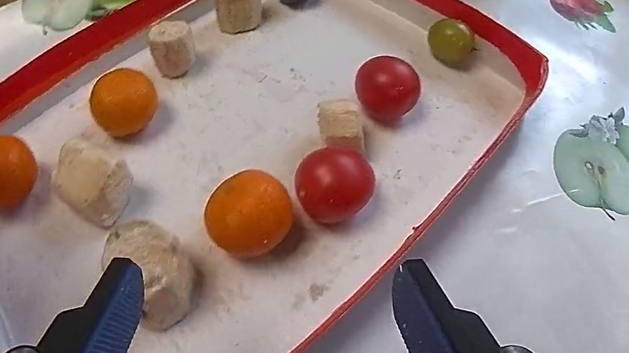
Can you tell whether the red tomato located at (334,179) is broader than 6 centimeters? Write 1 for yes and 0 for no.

0

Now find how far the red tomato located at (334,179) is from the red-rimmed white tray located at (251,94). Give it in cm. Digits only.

9

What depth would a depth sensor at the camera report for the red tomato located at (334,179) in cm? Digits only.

18

